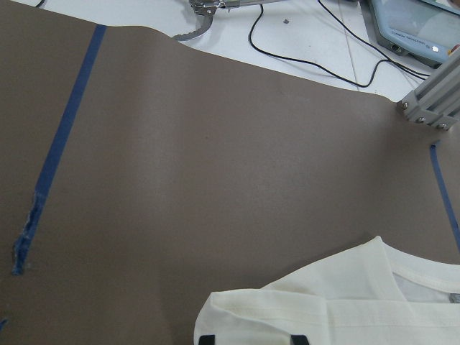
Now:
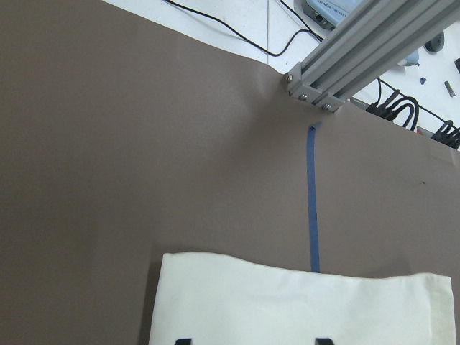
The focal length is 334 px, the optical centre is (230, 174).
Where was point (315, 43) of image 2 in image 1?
[395, 70]
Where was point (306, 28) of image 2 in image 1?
[385, 58]
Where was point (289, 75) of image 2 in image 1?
[403, 102]
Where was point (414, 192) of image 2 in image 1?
out of view
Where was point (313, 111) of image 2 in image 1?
[429, 130]
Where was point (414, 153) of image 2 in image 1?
out of view
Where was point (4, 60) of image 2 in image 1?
[201, 119]
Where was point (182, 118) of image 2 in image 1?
[328, 149]
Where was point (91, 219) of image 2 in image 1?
[287, 236]
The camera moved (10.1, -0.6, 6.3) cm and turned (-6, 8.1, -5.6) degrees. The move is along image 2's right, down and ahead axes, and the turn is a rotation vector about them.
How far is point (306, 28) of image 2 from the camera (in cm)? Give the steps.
In image 1: (385, 58)
Lens distortion: small
With the camera's turn undone = (385, 58) rotated by (6, -8.1, 5.6) degrees = (347, 39)
Parallax in x = 347 − 306 = 41 px
Pixels from centre = 347 − 230 = 117 px
Depth = (focal length × move right − pixels from centre × move ahead) / parallax = (334 × 10.1 − 117 × 6.3) / 41 = (3373.4 − 737.1) / 41 = 2636.3 / 41 = 64.3 cm
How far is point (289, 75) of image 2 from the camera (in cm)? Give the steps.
In image 1: (403, 102)
Lens distortion: small
With the camera's turn undone = (403, 102) rotated by (6, -8.1, 5.6) degrees = (358, 85)
Parallax in x = 358 − 289 = 69 px
Pixels from centre = 358 − 230 = 128 px
Depth = (focal length × move right − pixels from centre × move ahead) / parallax = (334 × 10.1 − 128 × 6.3) / 69 = (3373.4 − 806.4) / 69 = 2567 / 69 = 37.2 cm
